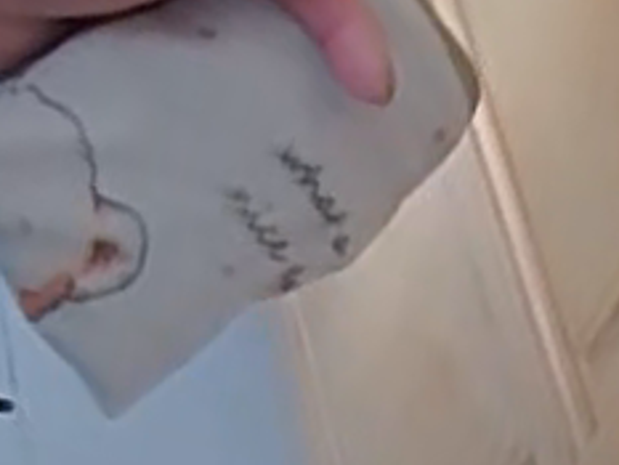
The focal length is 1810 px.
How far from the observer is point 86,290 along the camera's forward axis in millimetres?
468

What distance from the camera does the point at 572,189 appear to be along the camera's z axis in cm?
145.0

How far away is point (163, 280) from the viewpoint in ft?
1.545

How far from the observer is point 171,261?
0.470 metres

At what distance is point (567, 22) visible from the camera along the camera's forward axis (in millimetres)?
1472

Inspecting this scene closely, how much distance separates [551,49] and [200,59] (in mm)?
1033

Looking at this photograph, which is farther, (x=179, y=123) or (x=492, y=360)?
(x=492, y=360)

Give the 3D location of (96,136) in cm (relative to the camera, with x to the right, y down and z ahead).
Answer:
(-5.5, -2.5, 46.6)

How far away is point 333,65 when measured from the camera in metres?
0.482

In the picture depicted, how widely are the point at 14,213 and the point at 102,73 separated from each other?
43mm

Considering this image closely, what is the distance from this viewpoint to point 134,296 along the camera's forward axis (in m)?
0.470

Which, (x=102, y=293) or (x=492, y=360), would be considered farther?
(x=492, y=360)

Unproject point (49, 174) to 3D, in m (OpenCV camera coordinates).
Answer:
(-0.067, -0.015, 0.463)

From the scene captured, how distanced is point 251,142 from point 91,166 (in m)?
0.043

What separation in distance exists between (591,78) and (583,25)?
44 mm

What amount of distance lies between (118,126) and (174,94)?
1.7 centimetres

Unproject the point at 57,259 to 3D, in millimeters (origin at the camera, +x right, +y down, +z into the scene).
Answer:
(-65, 7, 467)

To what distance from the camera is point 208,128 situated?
0.475 metres

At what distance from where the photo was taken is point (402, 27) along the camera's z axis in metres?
0.502
